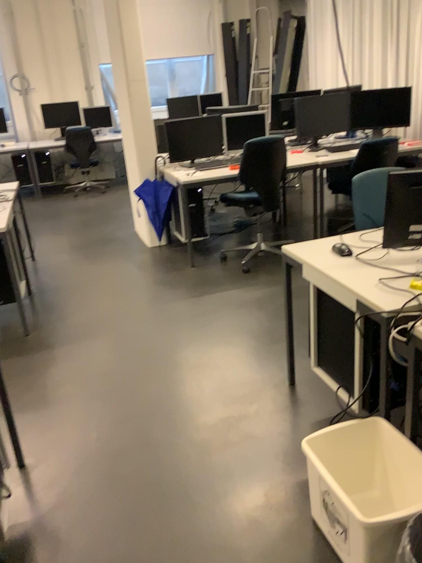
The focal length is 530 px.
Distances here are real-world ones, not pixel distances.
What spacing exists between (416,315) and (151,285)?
8.60 feet

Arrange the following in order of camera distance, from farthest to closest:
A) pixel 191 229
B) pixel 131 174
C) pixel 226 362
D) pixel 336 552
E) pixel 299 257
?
pixel 131 174 → pixel 191 229 → pixel 226 362 → pixel 299 257 → pixel 336 552

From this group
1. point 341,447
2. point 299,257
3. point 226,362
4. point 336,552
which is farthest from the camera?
point 226,362

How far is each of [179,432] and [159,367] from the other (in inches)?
23.3

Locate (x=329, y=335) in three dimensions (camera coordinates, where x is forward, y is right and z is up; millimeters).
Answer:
(2254, 504, -227)

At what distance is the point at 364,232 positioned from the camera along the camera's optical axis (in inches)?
98.6

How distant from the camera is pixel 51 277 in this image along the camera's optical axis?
4.38m

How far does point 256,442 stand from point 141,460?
49 centimetres

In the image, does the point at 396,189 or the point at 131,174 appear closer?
the point at 396,189

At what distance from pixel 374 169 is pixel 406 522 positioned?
1.86 m

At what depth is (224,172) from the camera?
4.38m

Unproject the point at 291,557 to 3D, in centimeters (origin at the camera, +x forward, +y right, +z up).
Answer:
(176, 26, -90)

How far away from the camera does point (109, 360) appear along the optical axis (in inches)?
121

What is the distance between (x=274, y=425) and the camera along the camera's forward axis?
2.39m

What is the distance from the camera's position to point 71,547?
1860 millimetres

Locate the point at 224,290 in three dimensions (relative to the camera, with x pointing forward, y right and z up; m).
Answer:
(3.87, 0.10, -0.06)

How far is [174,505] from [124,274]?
8.35 feet

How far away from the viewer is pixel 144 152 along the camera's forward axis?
16.1ft

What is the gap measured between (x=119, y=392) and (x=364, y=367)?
1.29 metres

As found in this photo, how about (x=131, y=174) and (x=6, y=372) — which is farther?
(x=131, y=174)

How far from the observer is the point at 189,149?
15.7ft

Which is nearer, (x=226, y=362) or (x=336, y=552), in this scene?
(x=336, y=552)

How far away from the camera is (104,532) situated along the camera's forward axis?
1.91 metres
